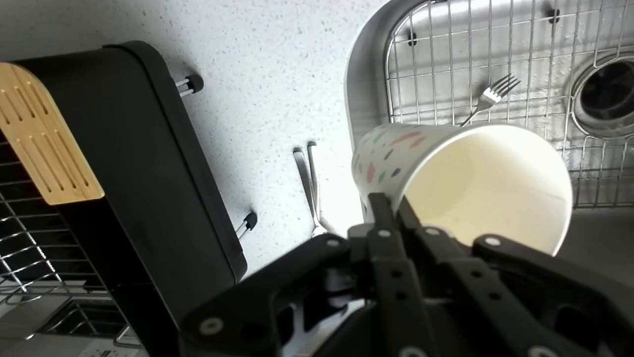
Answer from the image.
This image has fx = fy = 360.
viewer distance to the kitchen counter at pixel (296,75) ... 39.5 cm
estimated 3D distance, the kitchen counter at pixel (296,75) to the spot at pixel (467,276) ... 33.6 cm
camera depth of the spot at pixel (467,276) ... 9.6 cm
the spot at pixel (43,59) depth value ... 26.9 cm
